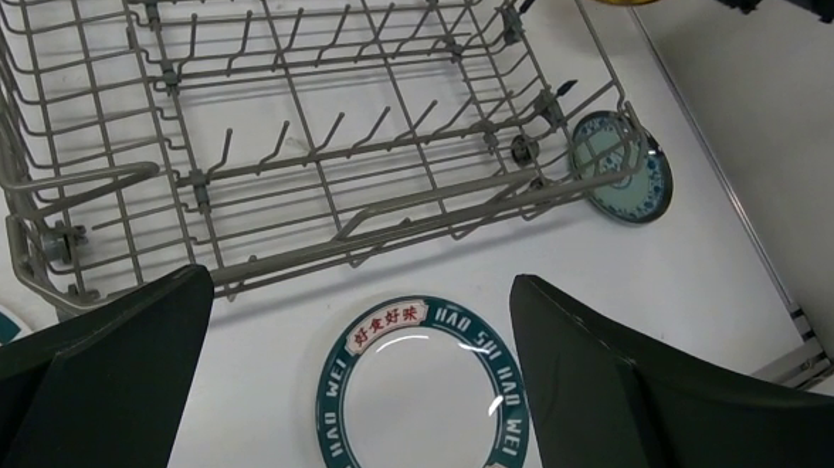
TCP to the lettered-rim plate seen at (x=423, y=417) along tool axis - 9.5 cm
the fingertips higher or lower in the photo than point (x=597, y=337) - higher
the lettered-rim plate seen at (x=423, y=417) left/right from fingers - right by 4.3 cm
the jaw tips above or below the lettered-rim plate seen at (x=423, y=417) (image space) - above
